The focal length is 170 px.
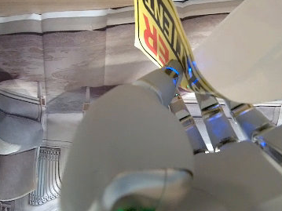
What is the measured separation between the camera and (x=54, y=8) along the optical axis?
58.2cm

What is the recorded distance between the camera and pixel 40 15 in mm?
632

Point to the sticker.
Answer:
[162, 27]

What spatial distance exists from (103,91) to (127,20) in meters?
0.21

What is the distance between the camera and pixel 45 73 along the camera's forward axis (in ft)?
2.12

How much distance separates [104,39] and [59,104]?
0.25m

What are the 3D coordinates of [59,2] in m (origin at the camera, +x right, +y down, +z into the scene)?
(-0.218, -0.262, 0.534)

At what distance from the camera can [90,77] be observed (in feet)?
1.90

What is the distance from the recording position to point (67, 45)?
613 mm

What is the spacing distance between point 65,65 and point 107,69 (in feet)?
0.54

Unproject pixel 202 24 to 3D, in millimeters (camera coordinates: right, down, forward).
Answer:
(168, -201, 456)

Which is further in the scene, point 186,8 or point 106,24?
point 106,24

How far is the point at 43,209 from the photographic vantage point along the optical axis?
0.67 m

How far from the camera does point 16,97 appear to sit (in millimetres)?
652

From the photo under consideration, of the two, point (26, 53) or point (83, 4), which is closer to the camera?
point (83, 4)

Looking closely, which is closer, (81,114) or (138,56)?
(138,56)

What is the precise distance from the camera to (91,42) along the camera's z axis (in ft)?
1.93

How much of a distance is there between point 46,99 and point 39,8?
25.6 cm
